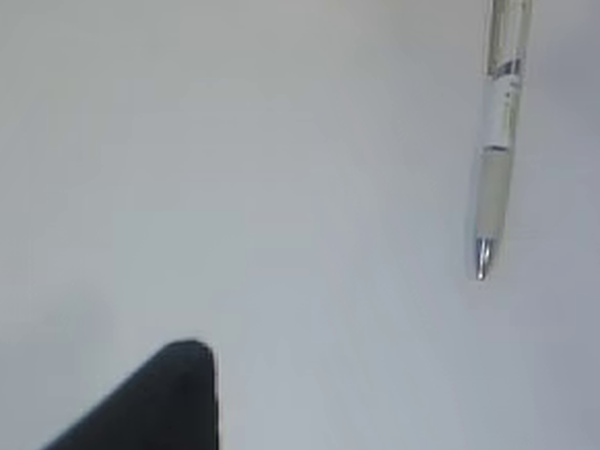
Please report the distance between the lens and point <337, 426>.
It's roughly 40.5 cm from the lens.

From where this photo was taken, how far away is point <149, 73>?
45.3 cm or so.

Please report the distance between the lens and point <46, 126>.
Roughly 45.5 cm.

depth of point <13, 283>
44.1 cm.

is point <357, 283> further away than 70 cm from cam
No.

What's the camera's distance to point <454, 318>?
I'd estimate 40.6 cm.

